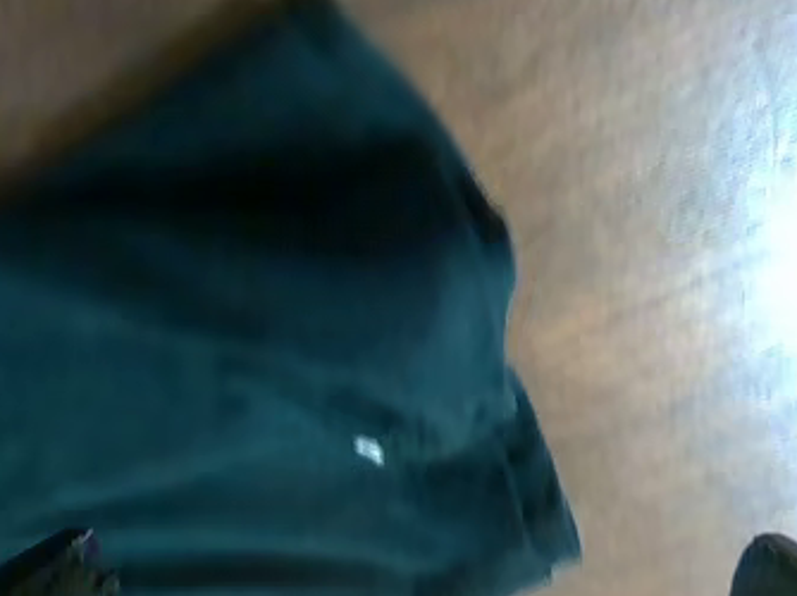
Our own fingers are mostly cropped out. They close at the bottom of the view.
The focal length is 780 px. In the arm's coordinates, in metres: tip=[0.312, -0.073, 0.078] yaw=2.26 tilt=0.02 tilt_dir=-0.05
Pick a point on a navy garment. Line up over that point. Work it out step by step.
Navy garment: at (175, 358)
Spot straight below the gripper: (426, 295)
Error right in the picture ≈ -0.059 m
Error up in the picture ≈ -0.019 m
Picture right, in the arm's axes = (cos(yaw), sin(yaw)) = (cos(2.26), sin(2.26)) = (-0.636, 0.772)
Picture up, in the arm's axes = (-sin(yaw), cos(yaw)) = (-0.772, -0.636)
Move = error right · picture right + error up · picture up = -0.059 · (-0.636, 0.772) + (-0.019) · (-0.772, -0.636) = (0.052, -0.033) m
New position = tip + move = (0.312, -0.073) + (0.052, -0.033) = (0.364, -0.106) m
Distance to move = √(0.052² + (-0.033)²) = 0.062 m
Lined up before moving (within 0.02 m)? 0.062 ≥ 0.02, so no
